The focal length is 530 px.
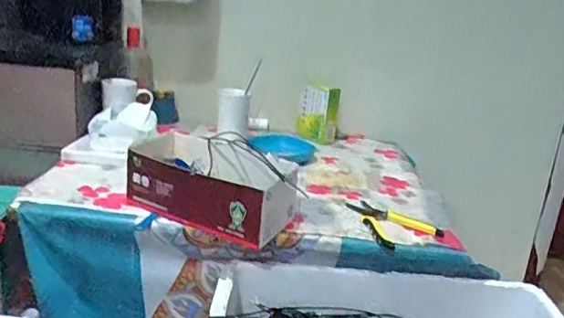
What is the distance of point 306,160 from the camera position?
1105mm

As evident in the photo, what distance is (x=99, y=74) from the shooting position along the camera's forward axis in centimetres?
110.3

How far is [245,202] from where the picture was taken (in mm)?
737

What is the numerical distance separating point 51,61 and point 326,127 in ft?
1.902

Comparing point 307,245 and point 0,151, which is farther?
point 0,151

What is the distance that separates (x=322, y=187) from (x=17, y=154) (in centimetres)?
63.6

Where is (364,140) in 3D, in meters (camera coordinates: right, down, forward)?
(0.197, -0.045, 1.264)

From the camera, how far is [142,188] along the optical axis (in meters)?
0.815

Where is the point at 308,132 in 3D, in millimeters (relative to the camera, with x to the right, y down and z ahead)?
(62, -62, 1271)

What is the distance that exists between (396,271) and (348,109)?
1.891 feet

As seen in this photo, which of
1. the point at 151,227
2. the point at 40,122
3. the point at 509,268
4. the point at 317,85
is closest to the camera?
the point at 151,227

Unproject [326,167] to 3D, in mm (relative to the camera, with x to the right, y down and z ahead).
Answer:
(90, 18, 1077)

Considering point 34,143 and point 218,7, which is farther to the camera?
point 218,7

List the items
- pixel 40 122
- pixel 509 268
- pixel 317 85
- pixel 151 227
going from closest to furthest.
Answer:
1. pixel 151 227
2. pixel 40 122
3. pixel 317 85
4. pixel 509 268

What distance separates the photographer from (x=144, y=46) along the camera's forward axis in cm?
121.1

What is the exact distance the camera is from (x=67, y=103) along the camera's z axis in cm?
101.8

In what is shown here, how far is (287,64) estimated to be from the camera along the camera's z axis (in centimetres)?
117.1

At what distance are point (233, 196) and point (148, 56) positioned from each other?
606 mm

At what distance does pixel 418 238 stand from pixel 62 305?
581 millimetres

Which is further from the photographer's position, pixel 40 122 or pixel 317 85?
pixel 317 85

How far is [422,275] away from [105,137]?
24.10 inches

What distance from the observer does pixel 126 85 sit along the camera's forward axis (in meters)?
1.138

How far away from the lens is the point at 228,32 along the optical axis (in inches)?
49.85
